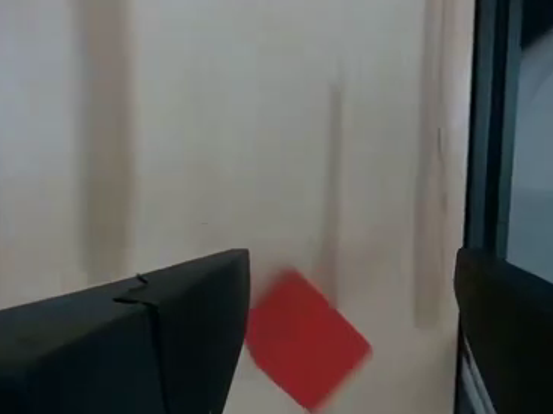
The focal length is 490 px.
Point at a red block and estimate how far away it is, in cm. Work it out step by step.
Position in the image: (309, 348)
Edge pixels: (260, 300), (342, 382)
Apparent size = sqrt((342 - 260)**2 + (382 - 300)**2) = 116 px
Real size ~ 3.7 cm
Distance = focal length * real size / apparent size = 490 * 3.7 / 116 = 15.6 cm
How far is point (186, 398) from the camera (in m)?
0.07
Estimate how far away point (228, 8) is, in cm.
15.0
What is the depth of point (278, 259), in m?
0.17
